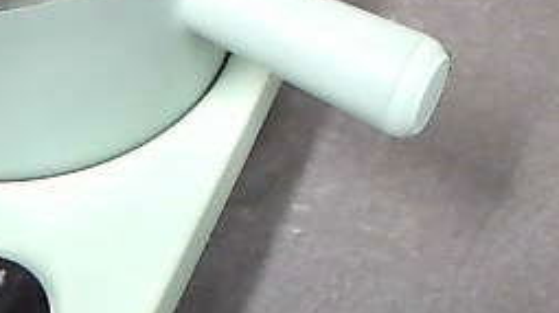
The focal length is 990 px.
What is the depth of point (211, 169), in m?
0.334
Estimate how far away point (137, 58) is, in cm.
30.7
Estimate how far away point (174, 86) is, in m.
0.331
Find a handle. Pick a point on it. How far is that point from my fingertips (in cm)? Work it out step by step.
Where the fingertips would meet: pixel (325, 305), depth ≈ 12.3 cm
Handle: pixel (347, 55), depth ≈ 28.5 cm
Forward = object depth - fingertip depth = 28.5 - 12.3 = 16.2 cm
Right of the fingertips ≈ 0.8 cm
Down from the fingertips ≈ -3.3 cm
Distance = √(forward² + right² + down²) = √(16.2² + 0.8² + (-3.3)²) = 16.6 cm
